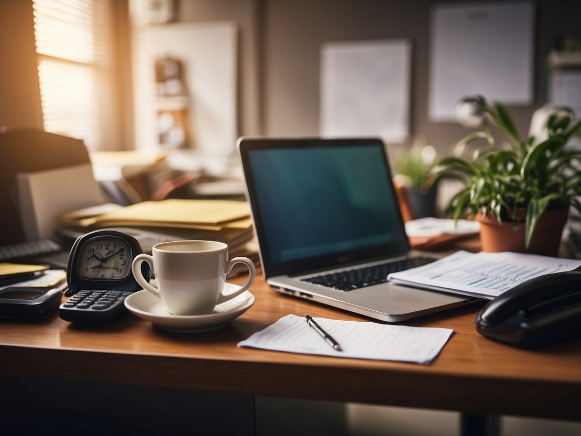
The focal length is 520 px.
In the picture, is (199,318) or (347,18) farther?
(347,18)

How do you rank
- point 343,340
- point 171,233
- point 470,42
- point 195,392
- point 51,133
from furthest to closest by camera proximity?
1. point 470,42
2. point 51,133
3. point 171,233
4. point 195,392
5. point 343,340

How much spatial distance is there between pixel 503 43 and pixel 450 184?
971mm

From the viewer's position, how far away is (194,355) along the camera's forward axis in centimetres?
56

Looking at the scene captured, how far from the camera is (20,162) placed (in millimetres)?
1127

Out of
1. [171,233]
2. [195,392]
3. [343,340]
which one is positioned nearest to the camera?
[343,340]

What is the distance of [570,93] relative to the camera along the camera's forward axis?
3244 mm

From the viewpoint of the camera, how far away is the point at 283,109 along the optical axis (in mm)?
3798

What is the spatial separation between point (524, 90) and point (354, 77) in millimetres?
1117

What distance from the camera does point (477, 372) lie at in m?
0.51

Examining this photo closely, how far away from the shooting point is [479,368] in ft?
1.71

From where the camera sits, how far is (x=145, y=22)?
12.5ft

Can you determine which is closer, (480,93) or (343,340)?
(343,340)

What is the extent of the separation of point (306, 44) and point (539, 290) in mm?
3388

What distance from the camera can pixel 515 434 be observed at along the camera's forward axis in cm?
151

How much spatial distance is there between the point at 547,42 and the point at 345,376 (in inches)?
135

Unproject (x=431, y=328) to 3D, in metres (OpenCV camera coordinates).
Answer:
(0.18, 0.14, 0.64)

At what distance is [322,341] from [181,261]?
0.19 m

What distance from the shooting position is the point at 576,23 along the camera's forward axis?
10.5ft

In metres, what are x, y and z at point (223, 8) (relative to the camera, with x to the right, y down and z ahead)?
(-0.48, -1.50, 3.71)

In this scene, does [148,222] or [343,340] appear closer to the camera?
[343,340]

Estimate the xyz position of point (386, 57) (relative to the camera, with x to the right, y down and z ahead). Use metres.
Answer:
(0.66, -1.10, 3.53)

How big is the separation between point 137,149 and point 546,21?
9.57 feet
